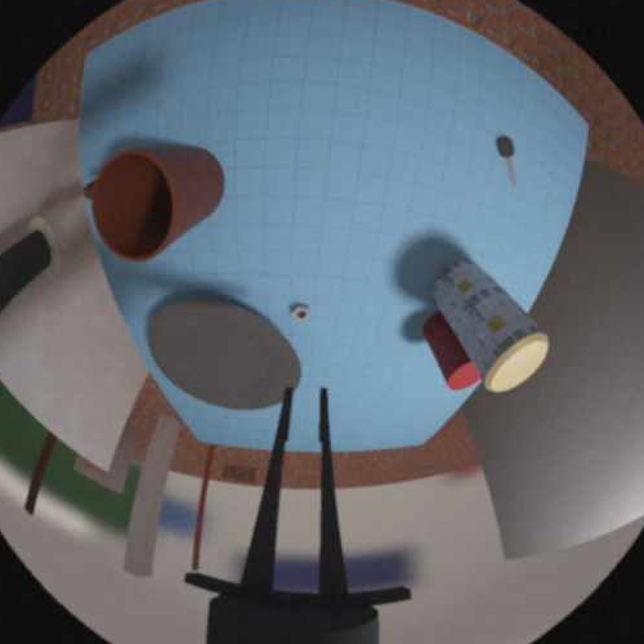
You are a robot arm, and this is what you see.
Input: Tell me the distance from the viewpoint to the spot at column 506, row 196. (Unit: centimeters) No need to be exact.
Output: 16 centimetres
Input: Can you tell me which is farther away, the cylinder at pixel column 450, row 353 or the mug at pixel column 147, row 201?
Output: the cylinder
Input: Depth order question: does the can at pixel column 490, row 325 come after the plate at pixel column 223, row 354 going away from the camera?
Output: no
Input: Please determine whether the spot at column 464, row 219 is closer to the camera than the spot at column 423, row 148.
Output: no
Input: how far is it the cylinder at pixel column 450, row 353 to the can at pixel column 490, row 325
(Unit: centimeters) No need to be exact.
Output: 7 centimetres
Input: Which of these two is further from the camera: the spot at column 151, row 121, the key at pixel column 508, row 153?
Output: the key at pixel column 508, row 153
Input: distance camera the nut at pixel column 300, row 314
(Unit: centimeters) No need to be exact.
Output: 25 centimetres
